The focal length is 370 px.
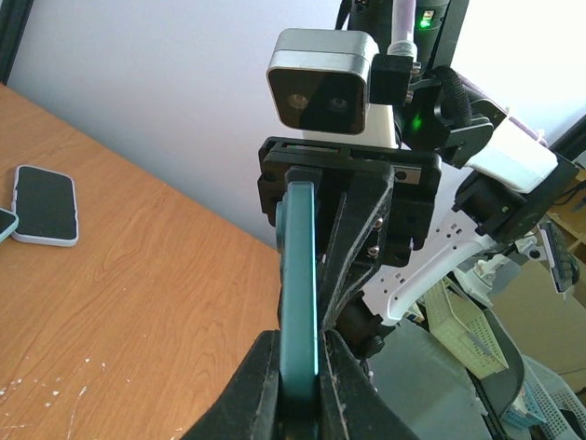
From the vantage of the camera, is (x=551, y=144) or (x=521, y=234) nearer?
(x=521, y=234)

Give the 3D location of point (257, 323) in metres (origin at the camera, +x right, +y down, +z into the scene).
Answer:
(-0.059, 0.173, 0.608)

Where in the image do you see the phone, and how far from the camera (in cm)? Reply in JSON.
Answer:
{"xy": [299, 266], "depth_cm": 8.7}

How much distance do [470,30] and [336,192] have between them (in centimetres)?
65.4

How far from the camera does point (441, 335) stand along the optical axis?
3.144 feet

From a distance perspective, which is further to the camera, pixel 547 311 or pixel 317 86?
pixel 547 311

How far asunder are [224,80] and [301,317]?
28.24 inches

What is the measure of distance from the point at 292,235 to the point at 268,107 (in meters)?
0.69

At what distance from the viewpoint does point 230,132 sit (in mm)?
765

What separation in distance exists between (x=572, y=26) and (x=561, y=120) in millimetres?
173

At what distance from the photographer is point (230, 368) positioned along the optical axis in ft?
1.66

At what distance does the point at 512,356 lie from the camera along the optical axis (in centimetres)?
99.7

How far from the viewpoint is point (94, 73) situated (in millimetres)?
712

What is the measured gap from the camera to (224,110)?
2.443ft

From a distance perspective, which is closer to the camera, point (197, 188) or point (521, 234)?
point (521, 234)

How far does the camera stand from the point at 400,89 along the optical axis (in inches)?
5.99

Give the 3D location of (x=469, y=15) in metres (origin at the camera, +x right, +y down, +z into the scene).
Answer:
(0.317, -0.368, 0.651)

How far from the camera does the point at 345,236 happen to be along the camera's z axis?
16.8 cm
